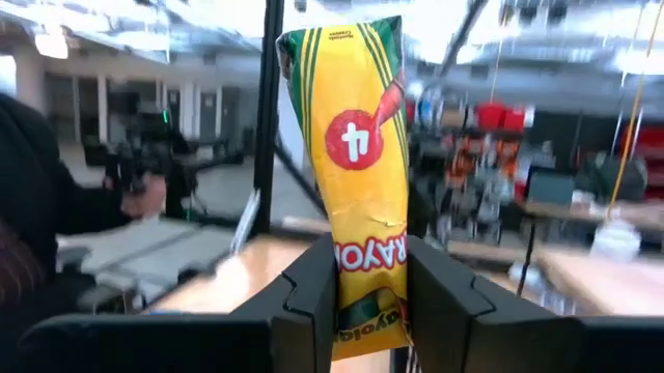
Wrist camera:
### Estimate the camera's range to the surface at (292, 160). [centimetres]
It's 78.9 centimeters away.

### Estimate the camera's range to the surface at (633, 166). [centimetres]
It's 236.5 centimeters away.

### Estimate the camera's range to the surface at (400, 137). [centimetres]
It's 8.9 centimeters away.

